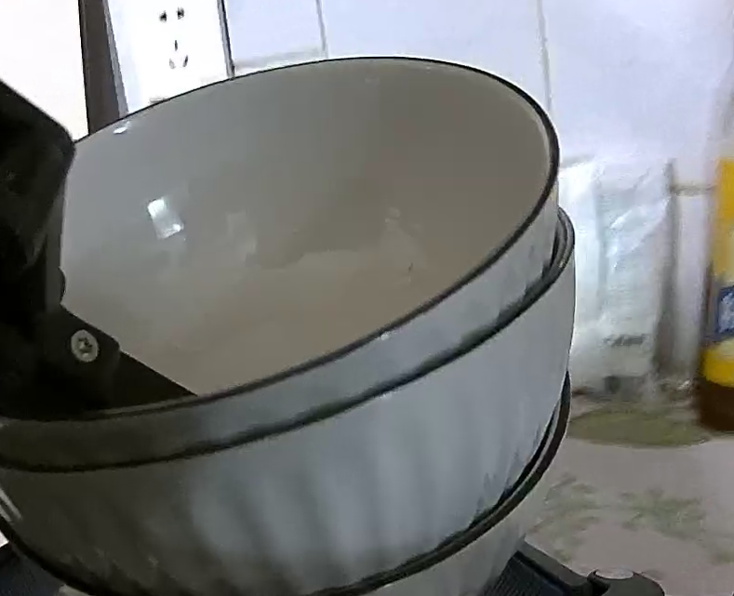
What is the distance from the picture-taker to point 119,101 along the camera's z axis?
1.796 ft

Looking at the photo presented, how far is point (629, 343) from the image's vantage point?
0.41m

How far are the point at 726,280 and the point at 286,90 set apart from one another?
30.0cm

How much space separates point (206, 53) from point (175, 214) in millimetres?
388

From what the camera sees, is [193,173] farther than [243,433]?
Yes

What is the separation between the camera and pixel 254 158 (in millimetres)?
160

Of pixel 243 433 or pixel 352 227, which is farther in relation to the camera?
pixel 352 227

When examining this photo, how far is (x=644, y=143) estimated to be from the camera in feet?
1.34

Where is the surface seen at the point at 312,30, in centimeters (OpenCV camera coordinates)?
(-3.4, -19.0, 46.9)

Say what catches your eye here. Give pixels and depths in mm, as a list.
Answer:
- wall socket [178,27]: 501 mm

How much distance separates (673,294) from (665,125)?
107 mm

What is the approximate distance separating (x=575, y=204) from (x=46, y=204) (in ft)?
1.23

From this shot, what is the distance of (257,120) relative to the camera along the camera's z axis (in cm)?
15.9

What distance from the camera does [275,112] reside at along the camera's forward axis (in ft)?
0.52

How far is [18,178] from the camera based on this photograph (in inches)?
2.99

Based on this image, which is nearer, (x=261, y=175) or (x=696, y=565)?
(x=261, y=175)

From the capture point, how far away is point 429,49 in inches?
17.46

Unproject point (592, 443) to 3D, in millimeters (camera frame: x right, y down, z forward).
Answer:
(128, 78, 372)
